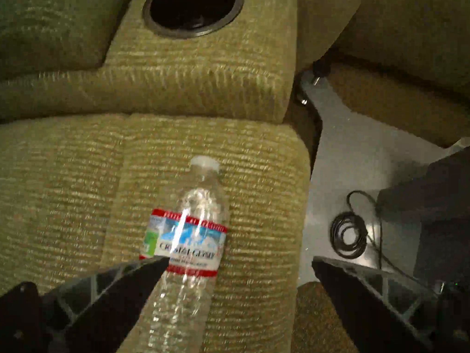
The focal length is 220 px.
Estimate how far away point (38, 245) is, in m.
0.208
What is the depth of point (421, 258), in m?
0.601
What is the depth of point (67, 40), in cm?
15.9
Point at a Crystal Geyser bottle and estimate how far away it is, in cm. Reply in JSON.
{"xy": [188, 224], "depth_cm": 16.5}
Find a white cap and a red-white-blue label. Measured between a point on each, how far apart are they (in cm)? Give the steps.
White cap: at (200, 160), depth: about 19.4 cm
Red-white-blue label: at (192, 242), depth: about 16.3 cm
Gap across the image: about 6.5 cm
Depth gap = 19.4 - 16.3 = 3.1 cm
Distance = sqrt(gap across the image^2 + depth gap^2) = sqrt(6.5^2 + 3.1^2) = 7.2 cm
